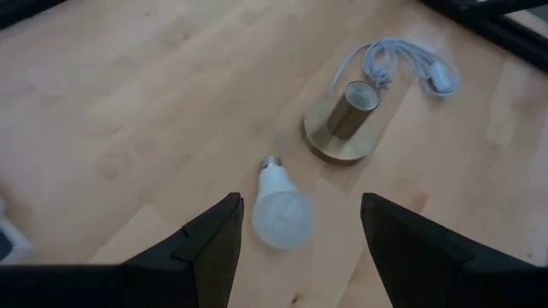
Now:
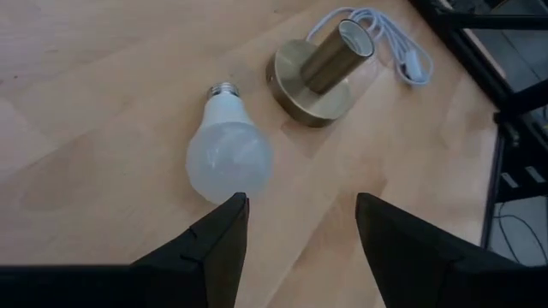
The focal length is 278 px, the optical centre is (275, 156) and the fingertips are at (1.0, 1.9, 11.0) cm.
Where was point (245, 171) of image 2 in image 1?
[292, 224]
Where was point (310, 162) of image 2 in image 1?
[348, 197]
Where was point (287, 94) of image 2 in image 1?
[318, 148]
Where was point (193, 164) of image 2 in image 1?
[258, 224]
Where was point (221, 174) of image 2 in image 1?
[277, 228]
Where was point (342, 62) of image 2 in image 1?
[356, 115]
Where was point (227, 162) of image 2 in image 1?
[280, 218]
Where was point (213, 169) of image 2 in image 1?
[271, 226]
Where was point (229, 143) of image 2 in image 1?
[278, 206]
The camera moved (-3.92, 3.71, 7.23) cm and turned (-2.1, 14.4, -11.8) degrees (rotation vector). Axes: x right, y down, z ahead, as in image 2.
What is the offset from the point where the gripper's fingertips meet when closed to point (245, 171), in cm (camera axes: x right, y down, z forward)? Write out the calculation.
Same point in image 1: (292, 224)
Lens distortion: small
Corrected for the turn = (292, 224) rotated by (2.1, -14.4, 11.8) degrees = (209, 210)
Shift in y = 210 - 171 = 39 px
Pixels from centre = 210 - 156 = 54 px
Depth = (focal length * move down - pixels from centre * move ahead) / shift = (278 * 3.71 - 54 * 7.23) / 39 = (1031.38 - 390.42) / 39 = 640.96 / 39 = 16.4 cm
Right of the camera = (x - centre x) * depth / focal length = (245 - 275) * 16.4 / 278 = -1.8 cm
Down from the camera = (y - centre y) * depth / focal length = (171 - 156) * 16.4 / 278 = 0.9 cm
From the fingertips = (right, down, depth) - fingertips = (-1.8, 0.9, 16.4) - (1.0, 1.9, 11.0) = (-2.8, -1.0, 5.4) cm
Between the fingers? no
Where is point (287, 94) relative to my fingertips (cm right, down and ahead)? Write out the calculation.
Same point in image 1: (318, 148)
Lens distortion: small
Corrected for the turn = (318, 148) rotated by (2.1, -14.4, 11.8) degrees = (250, 140)
Shift in y = 140 - 94 = 46 px
Pixels from centre = 140 - 156 = -16 px
Depth = (focal length * move down - pixels from centre * move ahead) / shift = (278 * 3.71 - (-16) * 7.23) / 46 = (1031.38 - (-115.68)) / 46 = 1147.06 / 46 = 24.9 cm
Right of the camera = (x - centre x) * depth / focal length = (287 - 275) * 24.9 / 278 = 1.1 cm
Down from the camera = (y - centre y) * depth / focal length = (94 - 156) * 24.9 / 278 = -5.6 cm
From the fingertips = (right, down, depth) - fingertips = (1.1, -5.6, 24.9) - (1.0, 1.9, 11.0) = (0.1, -7.5, 13.9) cm
Between the fingers? no
